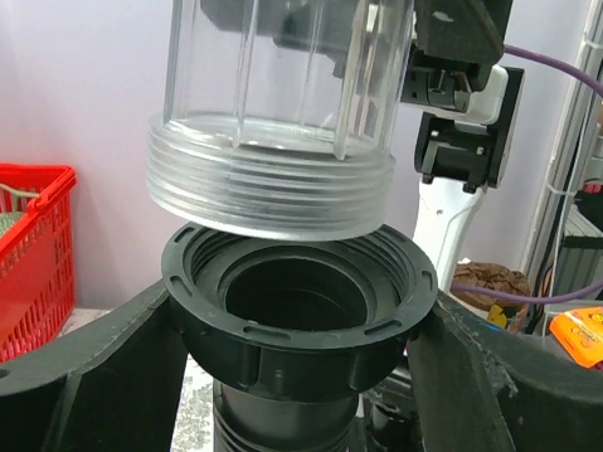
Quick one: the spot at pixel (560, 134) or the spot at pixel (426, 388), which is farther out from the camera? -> spot at pixel (560, 134)
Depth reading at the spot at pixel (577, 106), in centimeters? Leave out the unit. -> 67.1
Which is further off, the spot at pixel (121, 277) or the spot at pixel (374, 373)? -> spot at pixel (121, 277)
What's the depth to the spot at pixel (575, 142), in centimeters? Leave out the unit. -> 68.9
